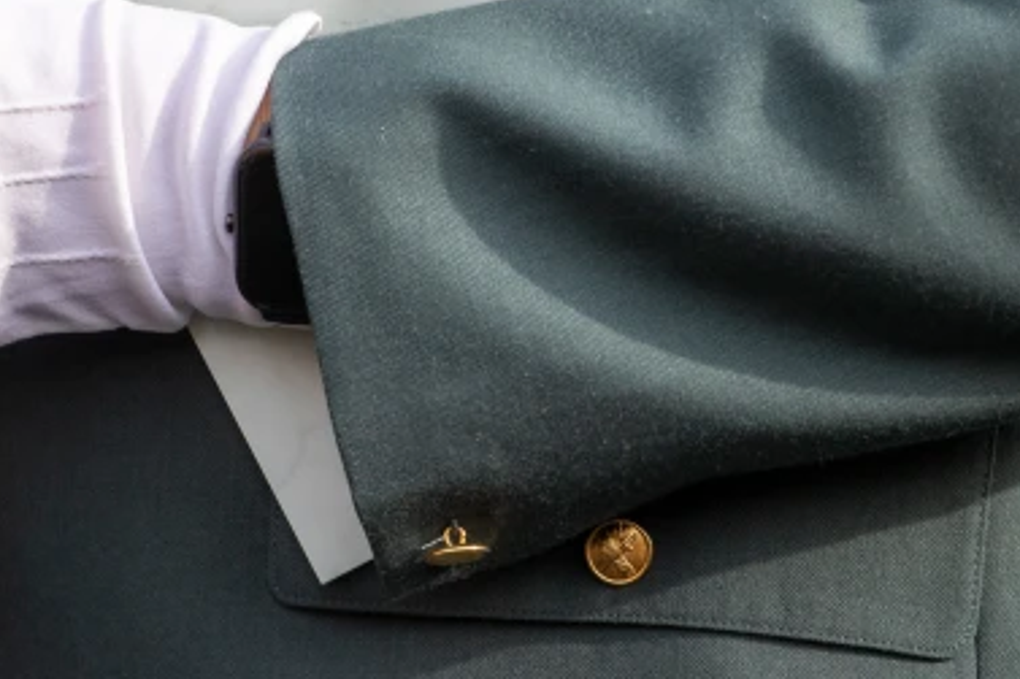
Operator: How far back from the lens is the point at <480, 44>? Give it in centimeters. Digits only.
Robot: 75.6
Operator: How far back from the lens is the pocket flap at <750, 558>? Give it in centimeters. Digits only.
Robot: 76.3
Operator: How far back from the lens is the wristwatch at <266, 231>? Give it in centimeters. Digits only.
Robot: 76.6
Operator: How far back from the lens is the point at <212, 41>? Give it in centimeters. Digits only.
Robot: 79.1
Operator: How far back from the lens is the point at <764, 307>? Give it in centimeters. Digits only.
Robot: 74.6
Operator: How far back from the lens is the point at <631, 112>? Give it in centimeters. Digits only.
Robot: 74.7
